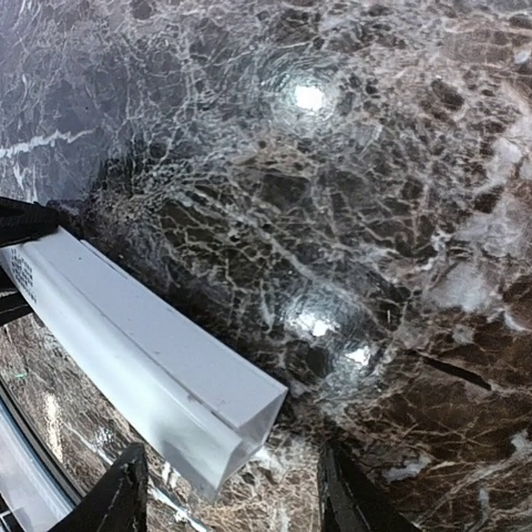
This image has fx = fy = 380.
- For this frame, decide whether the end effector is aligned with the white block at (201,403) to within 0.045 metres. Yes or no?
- yes
